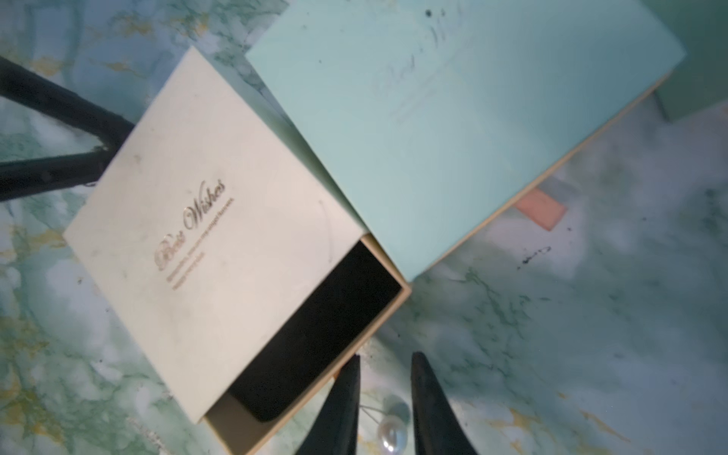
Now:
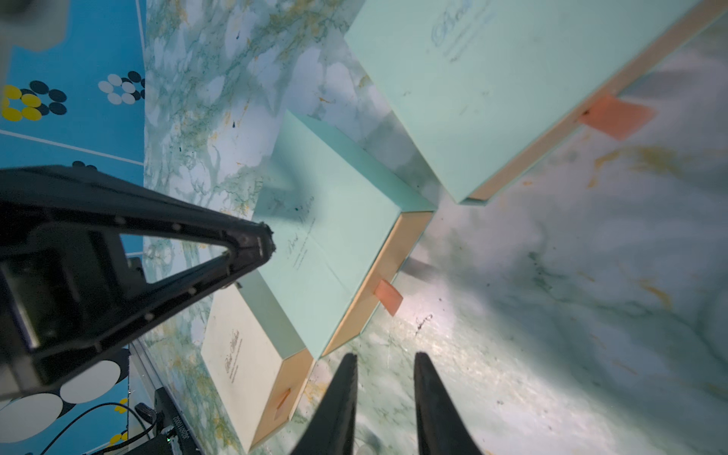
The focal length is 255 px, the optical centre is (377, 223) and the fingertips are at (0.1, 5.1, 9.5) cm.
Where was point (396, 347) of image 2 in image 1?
[478, 285]
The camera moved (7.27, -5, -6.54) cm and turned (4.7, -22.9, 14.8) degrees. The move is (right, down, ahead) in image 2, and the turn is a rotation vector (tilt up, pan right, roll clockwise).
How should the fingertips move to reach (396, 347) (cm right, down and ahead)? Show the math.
Match in image 1: (478, 285)
Lens distortion: small
With the camera's turn undone = (478, 285) rotated by (-4.7, 22.9, -14.8) degrees = (654, 277)
Disparity in x = 654 − 396 = 258 px
Pixels from centre = 654 − 377 = 277 px
Depth = (focal length × move right − pixels from centre × move ahead) ÷ disparity = (255 × 7.27 − 277 × (-6.54)) ÷ 258 = (1853.85 − (-1811.58)) ÷ 258 = 3665.43 ÷ 258 = 14.2 cm
Right of the camera ≈ 1.1 cm
Down from the camera ≈ 6.5 cm
Offset = (right, down, depth) − fingertips = (1.1, 6.5, 14.2) − (0.1, 5.1, 9.5) = (1.0, 1.4, 4.7) cm
Between the fingers? no
